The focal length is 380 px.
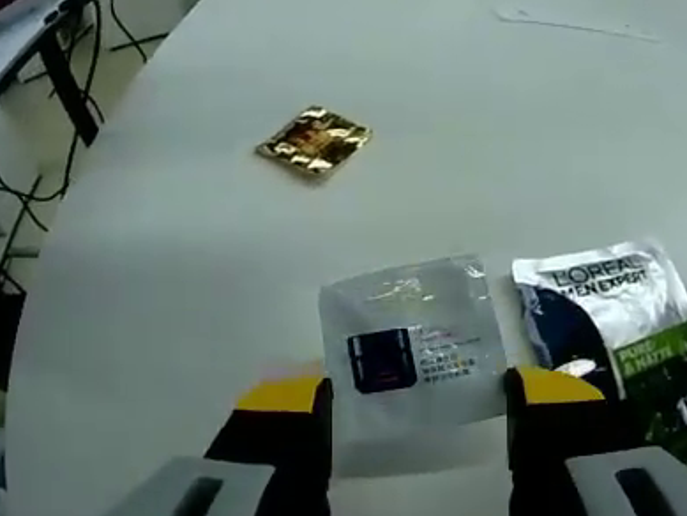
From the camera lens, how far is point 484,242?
0.202 m

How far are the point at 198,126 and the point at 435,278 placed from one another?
247 millimetres

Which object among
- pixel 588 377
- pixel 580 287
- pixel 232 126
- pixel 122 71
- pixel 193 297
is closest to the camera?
pixel 588 377

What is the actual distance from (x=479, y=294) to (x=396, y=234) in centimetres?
9.0

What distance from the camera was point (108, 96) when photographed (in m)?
1.778

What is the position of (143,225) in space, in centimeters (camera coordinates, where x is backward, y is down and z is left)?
(-23.4, -1.7, 14.1)

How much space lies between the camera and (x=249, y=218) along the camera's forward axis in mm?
229

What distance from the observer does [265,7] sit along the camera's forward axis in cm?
42.4

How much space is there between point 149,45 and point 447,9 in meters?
2.526

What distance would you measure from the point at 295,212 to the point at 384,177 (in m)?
0.061

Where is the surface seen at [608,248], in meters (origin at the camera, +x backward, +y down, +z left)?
(-0.185, -0.001, -0.159)

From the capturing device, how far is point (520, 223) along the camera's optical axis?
206 millimetres

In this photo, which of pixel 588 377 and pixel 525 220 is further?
pixel 525 220

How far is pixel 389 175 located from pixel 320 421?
0.178 meters

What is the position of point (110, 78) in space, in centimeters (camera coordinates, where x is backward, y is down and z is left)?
(-189.7, -105.5, 160.1)

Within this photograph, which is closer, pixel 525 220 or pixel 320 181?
pixel 525 220

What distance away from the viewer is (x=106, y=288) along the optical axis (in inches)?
8.28

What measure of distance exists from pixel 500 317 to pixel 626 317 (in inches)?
2.89

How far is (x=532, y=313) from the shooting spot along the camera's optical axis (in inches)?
6.73

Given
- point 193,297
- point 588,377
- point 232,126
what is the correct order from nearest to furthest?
point 588,377 → point 193,297 → point 232,126

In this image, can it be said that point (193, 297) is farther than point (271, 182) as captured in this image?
No

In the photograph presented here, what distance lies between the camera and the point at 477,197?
220mm

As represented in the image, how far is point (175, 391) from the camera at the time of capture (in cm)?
17.5
